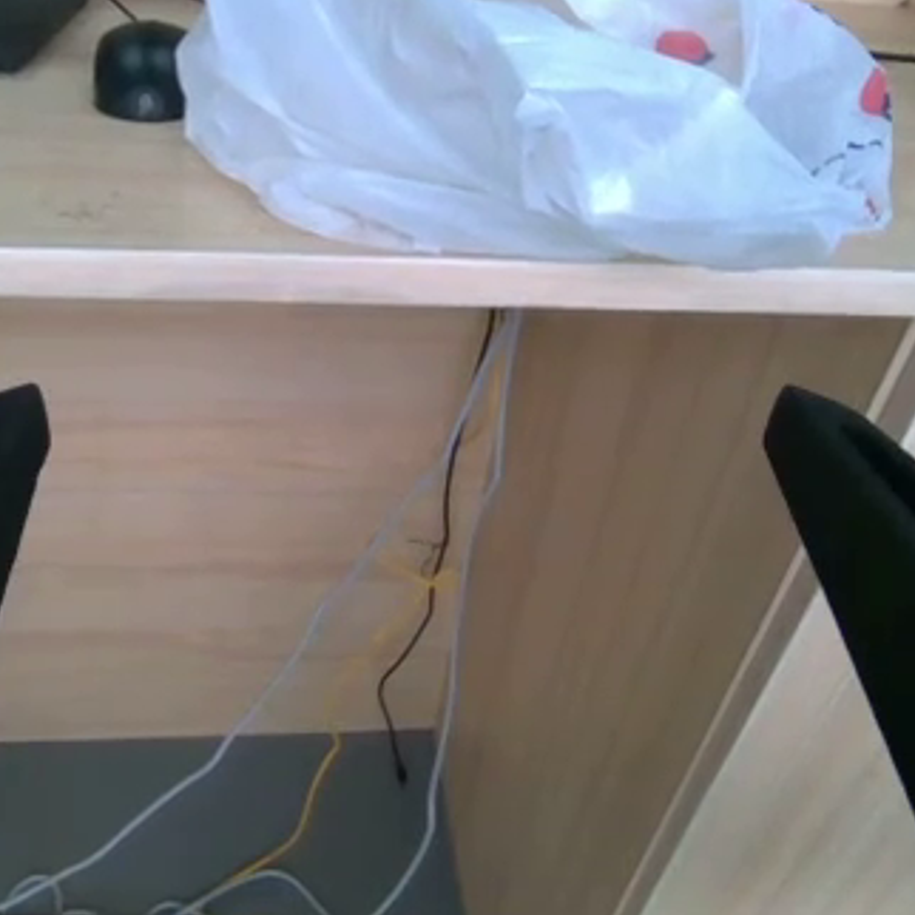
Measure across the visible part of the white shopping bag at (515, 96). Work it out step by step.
Actual span ≈ 29.0 cm
Edges: (186, 96), (888, 96)
Span in pixels = 888 − 186 = 702 px
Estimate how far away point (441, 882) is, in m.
1.037
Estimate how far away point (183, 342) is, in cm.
81.7
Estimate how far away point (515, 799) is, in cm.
85.9
